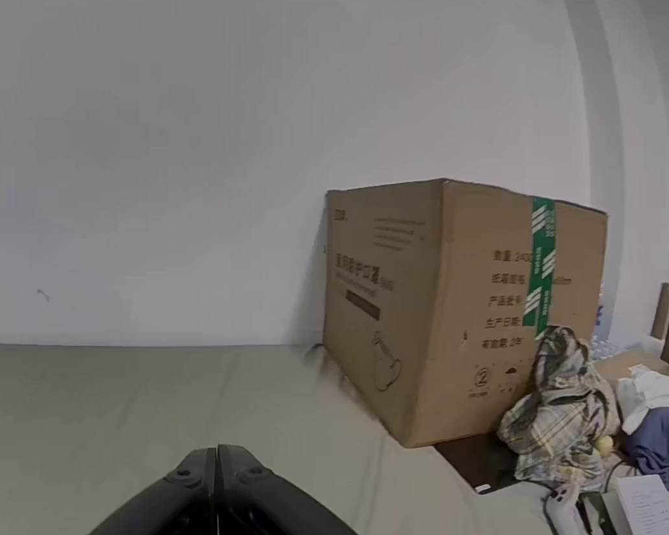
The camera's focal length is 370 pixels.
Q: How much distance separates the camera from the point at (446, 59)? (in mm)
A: 1239mm
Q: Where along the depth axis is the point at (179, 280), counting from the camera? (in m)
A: 1.043m
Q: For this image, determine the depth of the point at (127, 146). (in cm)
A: 93.0cm
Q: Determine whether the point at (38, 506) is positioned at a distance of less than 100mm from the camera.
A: no
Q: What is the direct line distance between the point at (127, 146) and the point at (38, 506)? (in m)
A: 0.966m
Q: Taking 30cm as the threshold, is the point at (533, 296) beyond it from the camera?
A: yes
